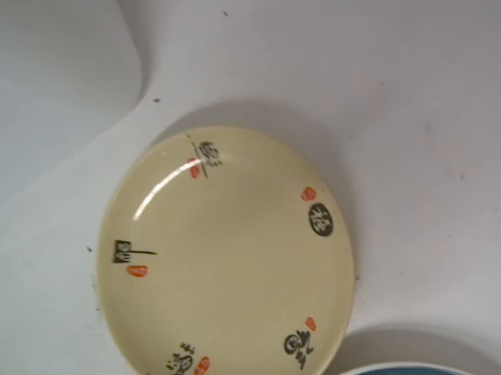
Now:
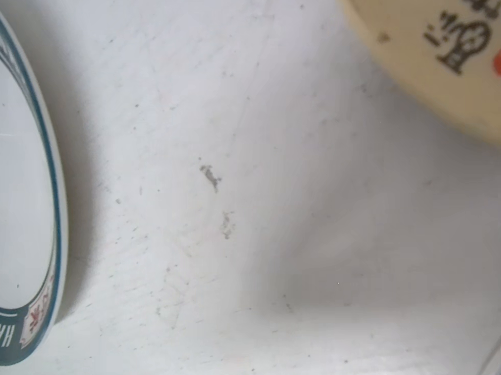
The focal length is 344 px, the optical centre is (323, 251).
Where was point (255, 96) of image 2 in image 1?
[97, 370]
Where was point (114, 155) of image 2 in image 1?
out of view
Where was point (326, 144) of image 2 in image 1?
out of view
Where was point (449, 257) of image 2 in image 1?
out of view
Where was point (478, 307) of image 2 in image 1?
out of view
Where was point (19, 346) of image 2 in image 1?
out of view
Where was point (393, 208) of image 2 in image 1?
out of view
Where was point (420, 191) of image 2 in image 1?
out of view
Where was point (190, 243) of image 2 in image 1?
out of view
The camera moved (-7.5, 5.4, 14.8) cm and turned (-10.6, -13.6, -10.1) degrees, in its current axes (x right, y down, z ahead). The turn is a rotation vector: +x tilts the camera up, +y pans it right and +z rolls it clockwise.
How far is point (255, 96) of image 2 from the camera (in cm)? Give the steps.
In image 1: (97, 370)
Lens distortion: small, but non-square pixels can throw off triangulation
Depth by eye ≈ 11.2 cm
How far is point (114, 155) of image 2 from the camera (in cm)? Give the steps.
In image 1: out of view, so can't triangulate
Depth by eye ≈ 14.2 cm
